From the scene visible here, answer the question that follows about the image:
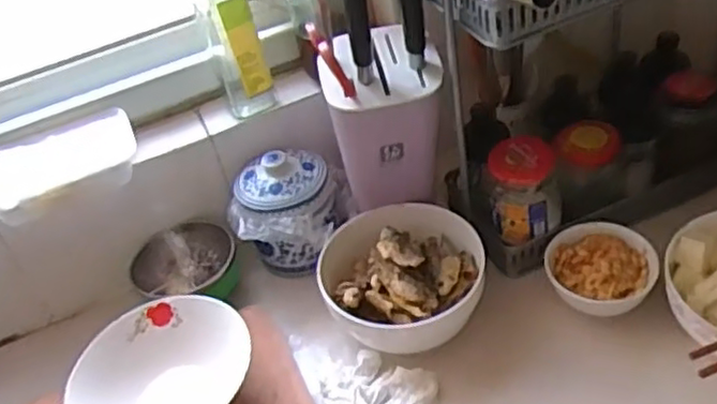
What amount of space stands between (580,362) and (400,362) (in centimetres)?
17.8

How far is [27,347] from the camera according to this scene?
0.905 meters

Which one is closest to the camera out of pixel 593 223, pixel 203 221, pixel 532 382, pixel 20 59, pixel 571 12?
pixel 571 12

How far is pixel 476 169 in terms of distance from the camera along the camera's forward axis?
804 mm

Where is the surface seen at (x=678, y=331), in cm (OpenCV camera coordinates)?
(30.8, 12.4, 70.1)

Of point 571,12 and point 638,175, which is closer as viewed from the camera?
point 571,12

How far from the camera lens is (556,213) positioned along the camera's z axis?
2.649 feet

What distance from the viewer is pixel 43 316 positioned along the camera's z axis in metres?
0.913

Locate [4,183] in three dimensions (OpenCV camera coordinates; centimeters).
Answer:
(-37.9, -2.0, 78.4)

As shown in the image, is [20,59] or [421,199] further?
[20,59]

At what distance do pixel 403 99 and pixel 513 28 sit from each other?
13.4 cm

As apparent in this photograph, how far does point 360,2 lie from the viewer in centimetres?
65.4

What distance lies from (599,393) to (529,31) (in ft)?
1.105

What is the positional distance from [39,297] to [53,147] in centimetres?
18.8

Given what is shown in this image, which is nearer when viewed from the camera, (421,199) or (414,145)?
(414,145)

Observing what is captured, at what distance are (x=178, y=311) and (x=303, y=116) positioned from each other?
0.274 metres

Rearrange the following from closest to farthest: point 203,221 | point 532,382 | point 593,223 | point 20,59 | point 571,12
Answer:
point 571,12 → point 532,382 → point 593,223 → point 203,221 → point 20,59

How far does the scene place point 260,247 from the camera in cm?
86.8

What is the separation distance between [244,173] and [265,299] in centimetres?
16.6

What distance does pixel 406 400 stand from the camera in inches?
28.39

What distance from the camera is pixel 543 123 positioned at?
83.2 centimetres

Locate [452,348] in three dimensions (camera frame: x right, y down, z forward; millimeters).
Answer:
(96, 148, 745)

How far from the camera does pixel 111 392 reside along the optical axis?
28.53 inches
